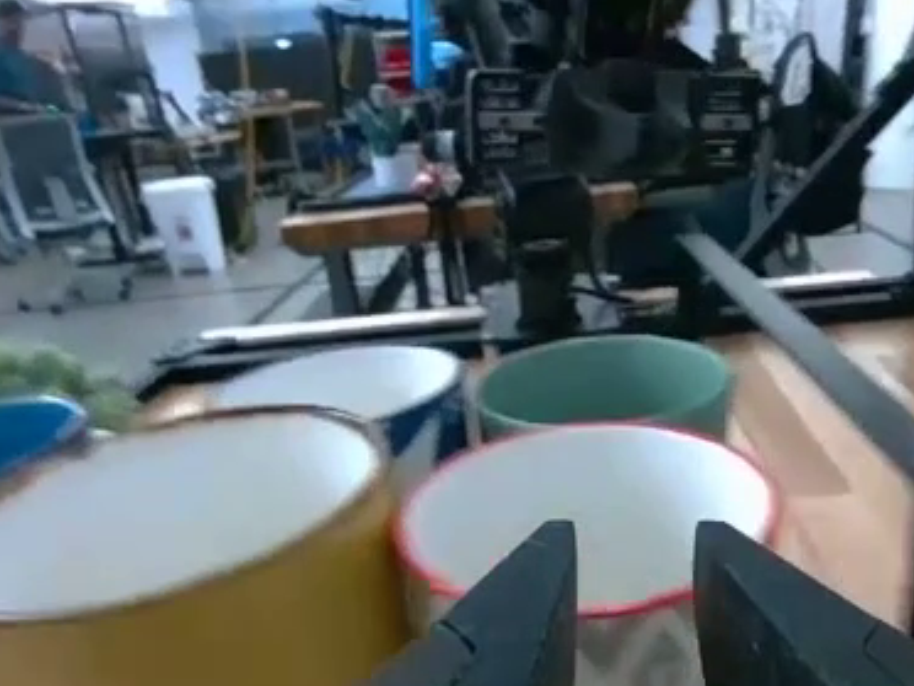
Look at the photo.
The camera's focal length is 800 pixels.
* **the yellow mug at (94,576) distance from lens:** 0.187 m
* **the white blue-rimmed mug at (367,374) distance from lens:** 0.285 m
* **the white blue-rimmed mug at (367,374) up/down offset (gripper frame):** 0.027 m down
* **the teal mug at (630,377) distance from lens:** 0.300 m
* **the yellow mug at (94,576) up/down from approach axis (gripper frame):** 0.043 m down
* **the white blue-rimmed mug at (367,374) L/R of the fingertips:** left
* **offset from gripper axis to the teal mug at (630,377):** 0.011 m right; 0.032 m down
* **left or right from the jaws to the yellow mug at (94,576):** left
